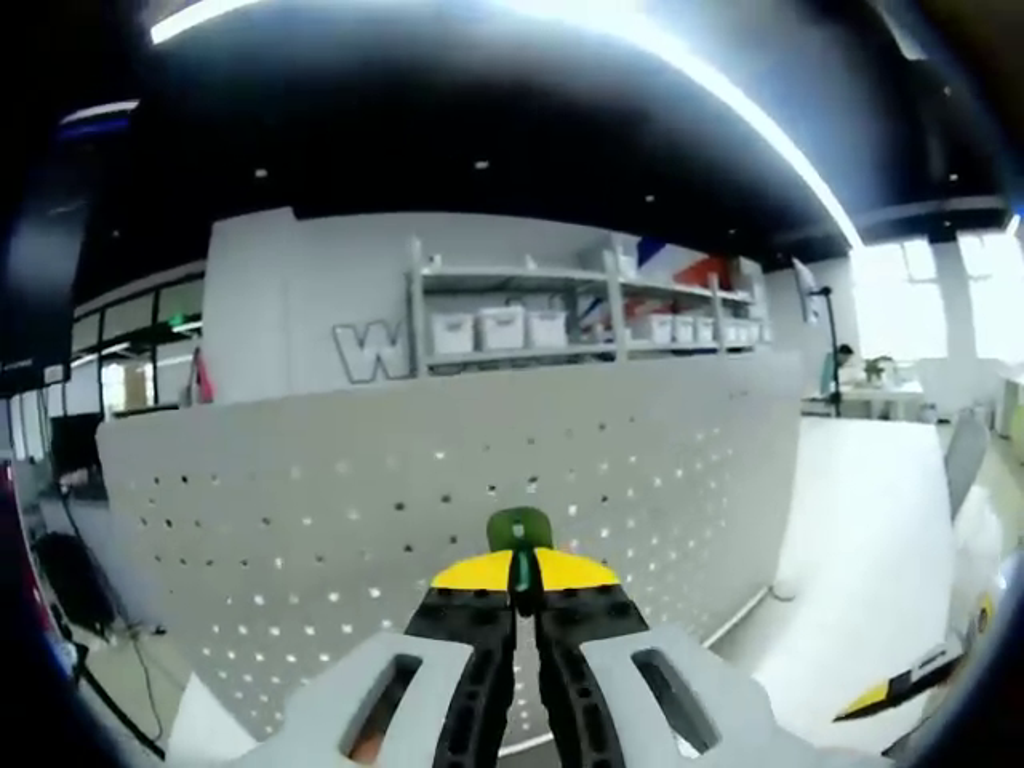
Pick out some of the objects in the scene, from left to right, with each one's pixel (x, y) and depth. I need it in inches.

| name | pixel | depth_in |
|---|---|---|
| gray perforated board | [279, 536] | 5.5 |
| gray metal shelf | [440, 280] | 85.3 |
| white storage bin | [452, 333] | 80.9 |
| white storage bin | [498, 328] | 83.7 |
| white storage bin | [544, 328] | 92.4 |
| gray metal shelf | [631, 287] | 106.4 |
| white storage bin | [650, 328] | 111.9 |
| white storage bin | [684, 325] | 113.4 |
| white storage bin | [703, 327] | 116.1 |
| white storage bin | [732, 327] | 124.3 |
| white storage bin | [740, 336] | 126.1 |

